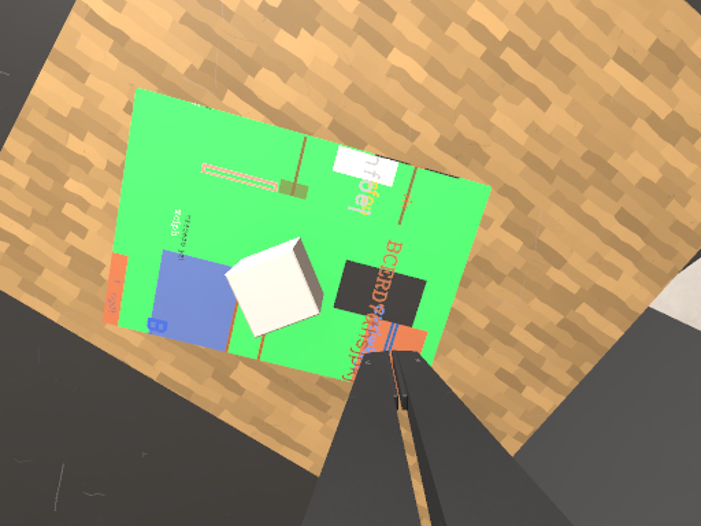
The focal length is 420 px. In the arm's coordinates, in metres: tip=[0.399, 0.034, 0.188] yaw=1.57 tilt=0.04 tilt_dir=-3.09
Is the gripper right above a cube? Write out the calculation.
Cube: at (277, 288)
Going straight down, the gripper lands at: (365, 248)
Offset right in the image ~ -0.050 m
Offset up in the image ~ -0.012 m
Image right, in the arm's axes = (cos(yaw), sin(yaw)) = (cos(1.57), sin(1.57)) = (0.001, 1.000)
Image up, in the arm's axes = (-sin(yaw), cos(yaw)) = (-1.000, 0.001)
Move = offset right * image right + offset up * image up = -0.050 * (0.001, 1.000) + (-0.012) * (-1.000, 0.001) = (0.012, -0.050) m
Target = tip + move = (0.399, 0.034) + (0.012, -0.050) = (0.411, -0.016) m
Length of the move = sqrt(0.012**2 + (-0.050)**2) = 0.051 m
Lined up (within 0.02 m)? 0.051 >= 0.02, so no
